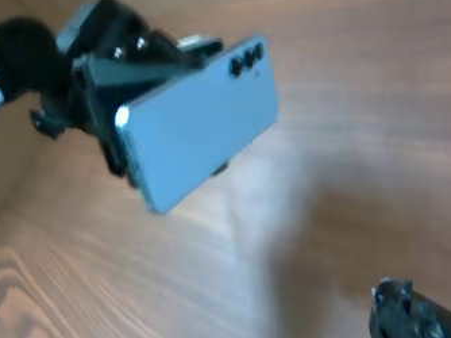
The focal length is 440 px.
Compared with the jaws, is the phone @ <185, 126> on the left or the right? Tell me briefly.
Looks like right.
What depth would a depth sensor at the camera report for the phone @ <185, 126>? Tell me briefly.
Somewhere near 10.8 inches.
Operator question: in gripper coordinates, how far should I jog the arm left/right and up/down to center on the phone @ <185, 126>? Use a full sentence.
The gripper should go 0.5 inches to the right and 1.4 inches down.
